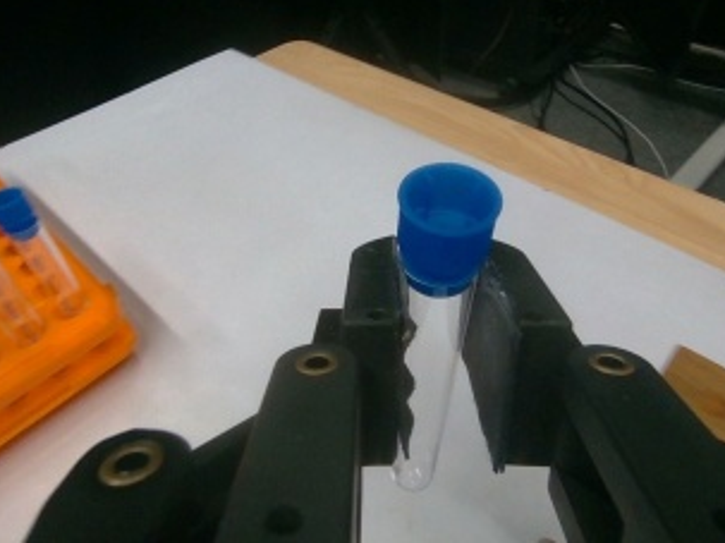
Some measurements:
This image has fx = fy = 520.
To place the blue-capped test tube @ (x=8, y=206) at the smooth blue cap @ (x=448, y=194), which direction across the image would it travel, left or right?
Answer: right
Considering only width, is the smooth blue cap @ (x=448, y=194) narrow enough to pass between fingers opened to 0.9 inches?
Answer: Yep
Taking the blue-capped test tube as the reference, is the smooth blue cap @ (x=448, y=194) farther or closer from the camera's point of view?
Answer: closer
